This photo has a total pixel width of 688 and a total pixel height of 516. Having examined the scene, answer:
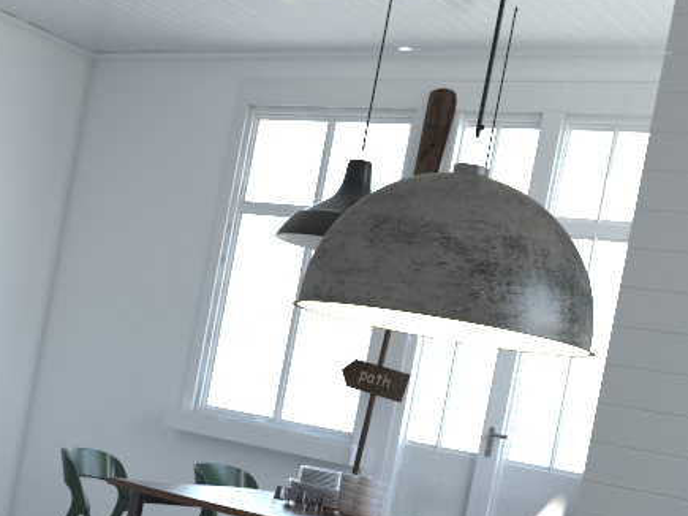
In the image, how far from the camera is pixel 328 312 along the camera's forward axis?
3.02 meters

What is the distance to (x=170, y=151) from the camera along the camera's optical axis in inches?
389

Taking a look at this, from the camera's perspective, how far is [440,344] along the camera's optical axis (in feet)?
28.1

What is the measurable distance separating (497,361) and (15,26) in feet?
13.6

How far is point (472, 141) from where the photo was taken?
872 cm

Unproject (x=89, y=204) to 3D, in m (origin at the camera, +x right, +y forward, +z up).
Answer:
(-1.85, 10.20, 0.39)

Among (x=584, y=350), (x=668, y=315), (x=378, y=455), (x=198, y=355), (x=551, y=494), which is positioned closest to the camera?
(x=584, y=350)

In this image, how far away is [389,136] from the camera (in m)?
9.03

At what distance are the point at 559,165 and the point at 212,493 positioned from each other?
3.10m

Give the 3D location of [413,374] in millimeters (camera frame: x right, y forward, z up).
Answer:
(419, 8578, -705)

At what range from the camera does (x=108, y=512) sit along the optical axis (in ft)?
31.4

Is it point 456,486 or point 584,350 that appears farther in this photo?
point 456,486

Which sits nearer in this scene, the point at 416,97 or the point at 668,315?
the point at 668,315

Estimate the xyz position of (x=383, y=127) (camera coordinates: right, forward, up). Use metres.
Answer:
(0.24, 9.07, 0.81)

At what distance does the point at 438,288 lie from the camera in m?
2.57

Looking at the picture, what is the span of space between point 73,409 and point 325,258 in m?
7.52

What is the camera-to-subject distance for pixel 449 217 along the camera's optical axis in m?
2.64

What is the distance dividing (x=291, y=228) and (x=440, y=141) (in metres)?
2.59

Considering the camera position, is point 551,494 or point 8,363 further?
point 8,363

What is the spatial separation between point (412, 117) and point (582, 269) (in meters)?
6.27

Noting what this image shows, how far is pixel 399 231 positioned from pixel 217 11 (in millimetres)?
6401

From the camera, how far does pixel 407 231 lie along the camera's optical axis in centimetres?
263

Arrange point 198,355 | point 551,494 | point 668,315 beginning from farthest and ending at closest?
point 198,355
point 551,494
point 668,315
